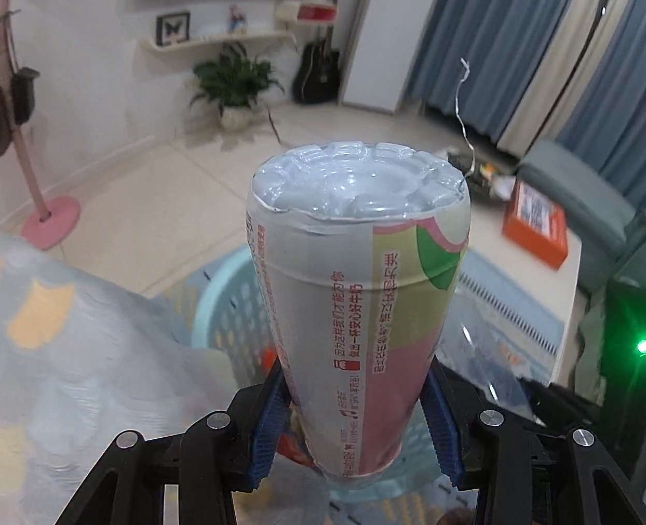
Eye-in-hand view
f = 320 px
Depth of the light blue perforated basket at column 222, row 309 from the viewer? Reply in plain English.
I'd estimate 0.9 ft.

What's the distance from my viewpoint to the grey-blue sofa at column 616, row 215? Reply in plain English.
Roughly 3.9 ft.

Tell me the distance from the camera to point column 176, row 196. Reply in plain English.
4.3 ft.

Tell me the distance from the viewpoint to point column 502, row 71. Reply in plain English.
6.0 ft.

How far is point column 523, row 176 from where the picture was taken? Reply in plain English.
Looks like 4.3 ft.

From the camera's point of view, is point column 583, row 333 more than 5.5 ft away? (yes/no)
No

Checking: how far is point column 158, row 79 from my camera right now? Reply in plain English.
4.3 ft from the camera.

Am I right that point column 474, row 22 is closer to the camera than point column 435, row 226, or not? (yes/no)
No

